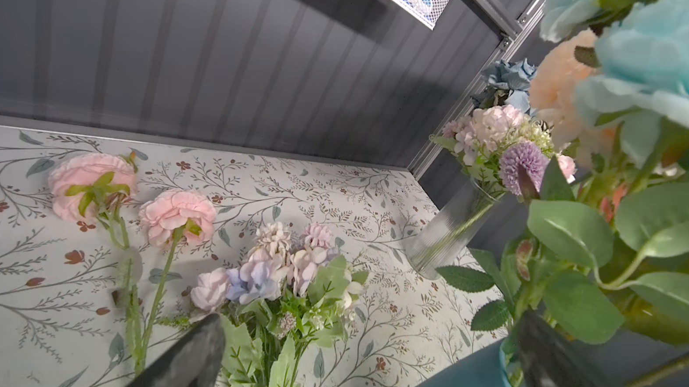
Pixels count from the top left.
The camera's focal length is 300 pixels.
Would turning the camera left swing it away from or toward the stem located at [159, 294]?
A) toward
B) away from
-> A
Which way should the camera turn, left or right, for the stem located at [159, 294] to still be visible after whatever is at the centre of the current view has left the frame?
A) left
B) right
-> A
